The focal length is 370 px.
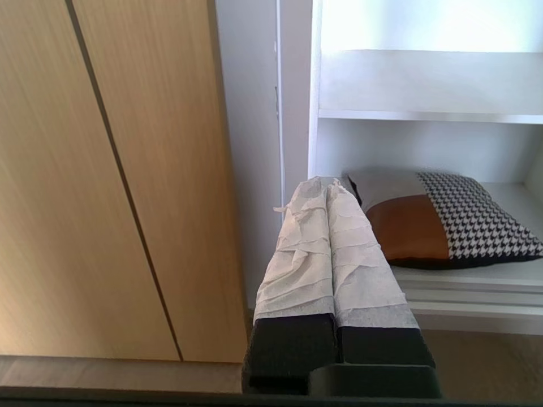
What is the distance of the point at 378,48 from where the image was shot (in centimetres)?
108.7

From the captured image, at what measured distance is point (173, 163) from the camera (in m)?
0.548

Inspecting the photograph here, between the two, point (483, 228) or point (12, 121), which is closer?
point (12, 121)

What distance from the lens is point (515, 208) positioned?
117.4 cm

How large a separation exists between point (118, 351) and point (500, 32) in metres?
1.321

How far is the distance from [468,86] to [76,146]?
2.662 feet

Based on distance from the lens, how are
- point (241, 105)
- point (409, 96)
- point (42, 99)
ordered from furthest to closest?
point (409, 96) > point (241, 105) > point (42, 99)

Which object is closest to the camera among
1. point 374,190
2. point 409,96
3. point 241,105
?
point 241,105

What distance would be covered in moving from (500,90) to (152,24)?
0.750 m

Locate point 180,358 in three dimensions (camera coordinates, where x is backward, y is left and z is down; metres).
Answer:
(-0.862, 0.213, 0.364)

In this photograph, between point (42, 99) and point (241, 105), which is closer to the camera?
point (42, 99)

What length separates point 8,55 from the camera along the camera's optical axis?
0.473 metres

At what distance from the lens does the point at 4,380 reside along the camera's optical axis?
863 millimetres

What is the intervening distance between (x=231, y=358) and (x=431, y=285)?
54.3 cm

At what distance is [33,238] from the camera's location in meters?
0.665

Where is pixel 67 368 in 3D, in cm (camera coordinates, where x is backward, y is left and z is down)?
(-88.2, 48.6, 39.5)

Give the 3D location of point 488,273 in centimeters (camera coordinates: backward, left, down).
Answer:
(-96.3, -58.6, 19.1)

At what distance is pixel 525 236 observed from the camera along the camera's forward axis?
2.970 ft

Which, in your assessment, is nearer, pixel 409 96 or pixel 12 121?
pixel 12 121

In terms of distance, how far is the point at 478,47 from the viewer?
1.051 metres

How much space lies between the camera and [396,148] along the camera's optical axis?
129.0cm

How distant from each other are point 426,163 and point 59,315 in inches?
47.37

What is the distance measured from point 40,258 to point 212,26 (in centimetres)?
53.6
